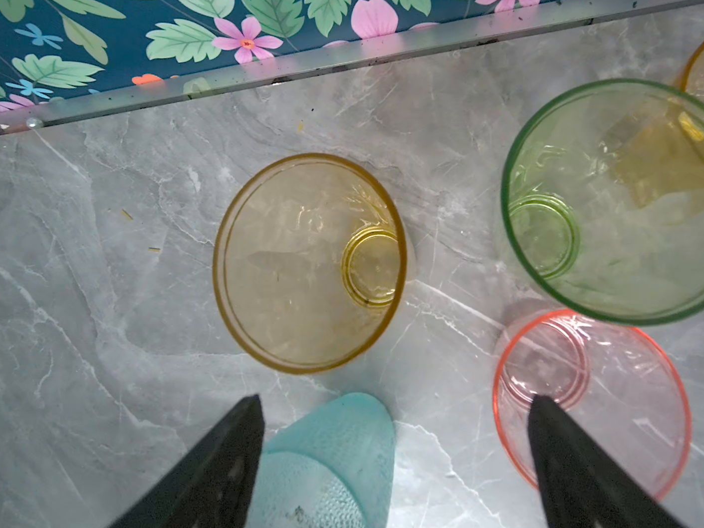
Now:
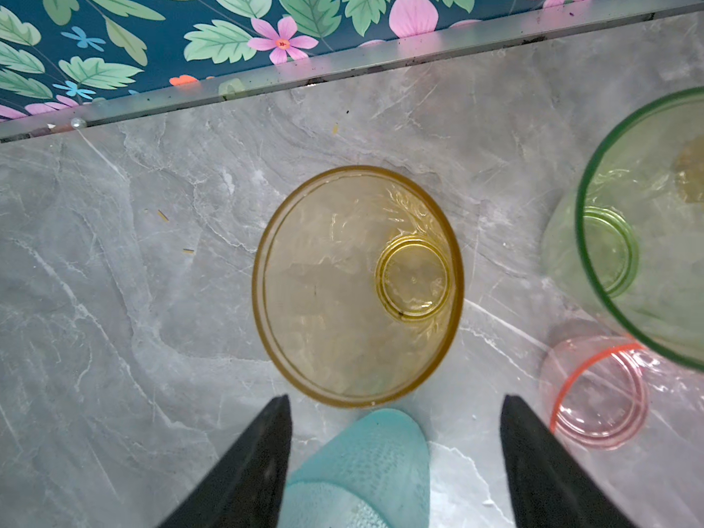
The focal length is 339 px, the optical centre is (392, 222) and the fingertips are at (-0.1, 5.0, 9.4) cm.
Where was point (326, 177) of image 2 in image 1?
[282, 165]
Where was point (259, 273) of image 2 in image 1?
[219, 259]
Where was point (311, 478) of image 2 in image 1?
[277, 448]
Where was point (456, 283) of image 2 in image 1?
[401, 262]
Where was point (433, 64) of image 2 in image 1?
[393, 64]
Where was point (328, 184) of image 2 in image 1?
[284, 172]
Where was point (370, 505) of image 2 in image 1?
[332, 472]
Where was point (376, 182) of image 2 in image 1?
[331, 170]
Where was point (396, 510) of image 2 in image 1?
[355, 473]
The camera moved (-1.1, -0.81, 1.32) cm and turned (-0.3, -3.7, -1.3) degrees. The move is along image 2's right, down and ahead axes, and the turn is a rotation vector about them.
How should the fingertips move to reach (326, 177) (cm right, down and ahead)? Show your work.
In image 1: (282, 165)
Lens distortion: small
Without the rotation = (282, 165) rotated by (0.3, 3.7, 1.3) degrees = (307, 162)
Shift in x = 307 - 326 = -19 px
Pixels from centre = 307 - 392 = -85 px
Depth = (focal length * move right - pixels from centre * move ahead) / shift = (339 * (-1.1) - (-85) * 1.32) / (-19) = (-372.9 - (-112.2)) / (-19) = -260.7 / (-19) = 13.7 cm
Right of the camera = (x - centre x) * depth / focal length = (326 - 392) * 13.7 / 339 = -2.7 cm
Down from the camera = (y - centre y) * depth / focal length = (177 - 222) * 13.7 / 339 = -1.8 cm
Offset = (right, down, depth) - fingertips = (-2.7, -1.8, 13.7) - (-0.1, 5.0, 9.4) = (-2.6, -6.8, 4.3) cm
Between the fingers? no
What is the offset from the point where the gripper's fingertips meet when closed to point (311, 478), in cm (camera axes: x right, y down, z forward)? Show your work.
In image 1: (277, 448)
Lens distortion: small
Without the rotation = (277, 448) rotated by (0.3, 3.7, 1.3) degrees = (296, 439)
Shift in y = 439 - 478 = -39 px
Pixels from centre = 439 - 222 = 217 px
Depth = (focal length * move down - pixels from centre * move ahead) / shift = (339 * (-0.81) - 217 * 1.32) / (-39) = (-274.59 - 286.44) / (-39) = -561.03 / (-39) = 14.4 cm
Right of the camera ~ -3.5 cm
Down from the camera ~ 10.3 cm
Offset = (right, down, depth) - fingertips = (-3.5, 10.3, 14.4) - (-0.1, 5.0, 9.4) = (-3.4, 5.3, 5.0) cm
Between the fingers? no
